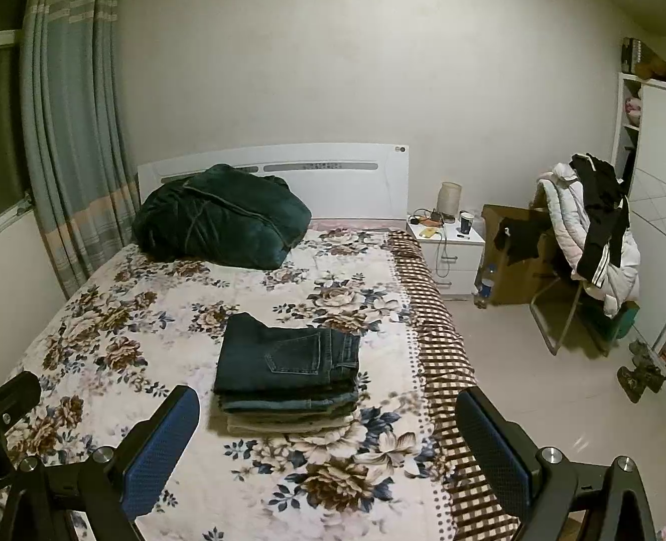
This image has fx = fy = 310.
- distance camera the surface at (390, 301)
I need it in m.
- 1.17 metres
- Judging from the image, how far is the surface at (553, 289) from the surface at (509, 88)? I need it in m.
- 1.39 metres
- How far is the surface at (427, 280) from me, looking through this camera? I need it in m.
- 1.31 metres
